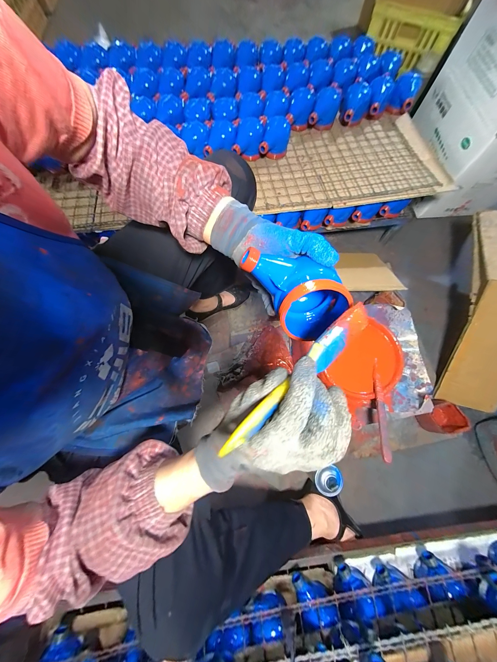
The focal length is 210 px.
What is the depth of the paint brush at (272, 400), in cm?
18.0
